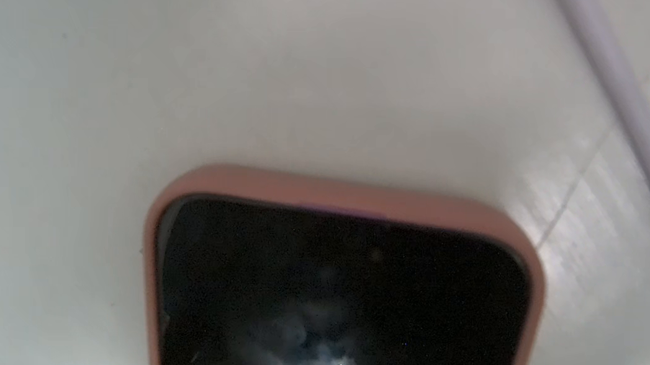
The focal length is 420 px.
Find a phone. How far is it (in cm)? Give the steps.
Pixel: (345, 307)
Edges: (150, 359), (526, 359)
Span in pixels = 526 - 150 = 376 px
True span ≈ 7.3 cm
Distance from the camera = focal length · true span / span in pixels = 420 · 7.3 / 376 = 8.2 cm
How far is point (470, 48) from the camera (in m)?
0.072
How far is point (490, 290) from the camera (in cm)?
7.3
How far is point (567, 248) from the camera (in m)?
0.083
